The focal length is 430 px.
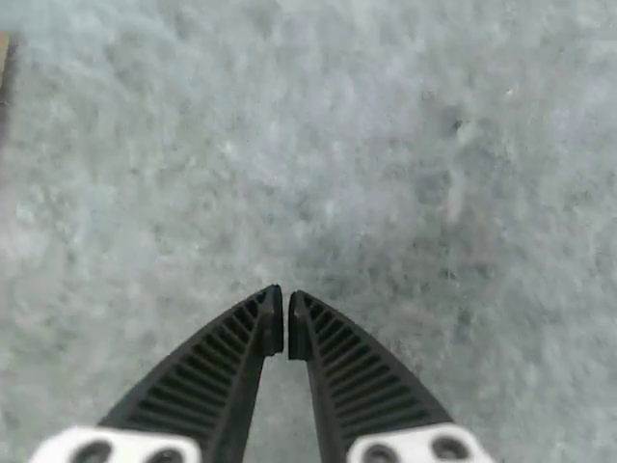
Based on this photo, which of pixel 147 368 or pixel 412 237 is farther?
pixel 412 237

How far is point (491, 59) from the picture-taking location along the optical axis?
186 mm

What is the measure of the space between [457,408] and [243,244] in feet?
0.34

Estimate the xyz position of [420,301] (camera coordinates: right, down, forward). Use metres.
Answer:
(0.040, 0.027, 0.169)

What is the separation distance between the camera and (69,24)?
0.522 feet

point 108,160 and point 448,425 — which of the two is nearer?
point 448,425

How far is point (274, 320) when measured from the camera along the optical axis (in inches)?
4.68

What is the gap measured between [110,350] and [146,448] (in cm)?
8.8

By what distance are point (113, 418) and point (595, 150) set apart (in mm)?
204

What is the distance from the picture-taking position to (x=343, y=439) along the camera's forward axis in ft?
0.26

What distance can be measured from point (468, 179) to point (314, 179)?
6.3 cm

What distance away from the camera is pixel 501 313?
17.4 cm

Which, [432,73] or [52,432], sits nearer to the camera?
[52,432]

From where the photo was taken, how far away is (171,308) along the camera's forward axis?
0.15 meters

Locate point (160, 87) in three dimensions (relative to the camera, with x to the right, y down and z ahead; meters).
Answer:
(-0.058, -0.054, 0.162)

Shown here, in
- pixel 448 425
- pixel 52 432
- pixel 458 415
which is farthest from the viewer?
pixel 458 415

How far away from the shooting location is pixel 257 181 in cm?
16.4

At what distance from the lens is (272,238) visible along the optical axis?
0.16 metres

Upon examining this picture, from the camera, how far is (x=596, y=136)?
0.623 feet

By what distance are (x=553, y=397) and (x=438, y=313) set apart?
5.8 cm

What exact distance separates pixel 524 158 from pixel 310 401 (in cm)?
13.1

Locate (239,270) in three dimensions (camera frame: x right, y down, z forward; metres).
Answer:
(-0.029, 0.014, 0.159)

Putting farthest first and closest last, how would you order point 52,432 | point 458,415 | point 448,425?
point 458,415, point 52,432, point 448,425
